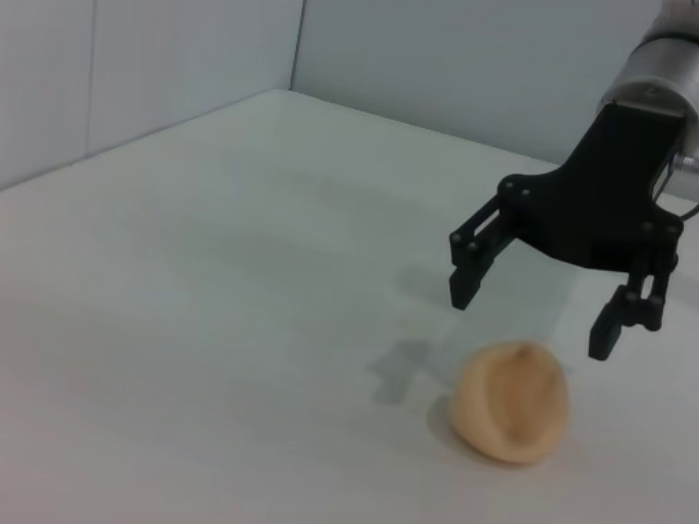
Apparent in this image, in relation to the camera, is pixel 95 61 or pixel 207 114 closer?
pixel 95 61

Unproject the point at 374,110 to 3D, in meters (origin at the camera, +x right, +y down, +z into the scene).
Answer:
(0.028, -0.168, 0.935)

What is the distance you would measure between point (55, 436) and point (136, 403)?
4.2cm

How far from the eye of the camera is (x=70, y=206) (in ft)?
1.82

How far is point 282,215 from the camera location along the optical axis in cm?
62.0

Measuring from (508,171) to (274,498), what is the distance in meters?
0.56

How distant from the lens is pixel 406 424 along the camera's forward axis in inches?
16.38

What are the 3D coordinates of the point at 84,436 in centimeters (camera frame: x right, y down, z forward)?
(-11.4, 7.5, 35.8)

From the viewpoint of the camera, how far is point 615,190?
0.40m

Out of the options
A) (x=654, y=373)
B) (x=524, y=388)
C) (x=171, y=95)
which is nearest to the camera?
(x=524, y=388)

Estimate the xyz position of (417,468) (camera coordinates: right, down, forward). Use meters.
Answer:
(0.031, 0.095, 0.387)

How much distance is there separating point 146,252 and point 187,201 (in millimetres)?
93

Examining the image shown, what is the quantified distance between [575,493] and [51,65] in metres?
0.41

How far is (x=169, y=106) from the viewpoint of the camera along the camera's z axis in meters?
0.72

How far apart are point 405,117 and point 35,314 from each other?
57.4 cm

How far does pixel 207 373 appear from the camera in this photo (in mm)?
418

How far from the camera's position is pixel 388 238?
62.2cm

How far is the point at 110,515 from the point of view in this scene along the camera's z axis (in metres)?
0.32

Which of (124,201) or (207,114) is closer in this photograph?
(124,201)

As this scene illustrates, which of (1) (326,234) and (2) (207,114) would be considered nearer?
(1) (326,234)

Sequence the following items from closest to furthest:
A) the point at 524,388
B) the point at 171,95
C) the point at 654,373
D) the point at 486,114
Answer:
the point at 524,388, the point at 654,373, the point at 171,95, the point at 486,114

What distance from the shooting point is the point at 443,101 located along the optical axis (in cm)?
91.1

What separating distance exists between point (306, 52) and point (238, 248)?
44.0 cm
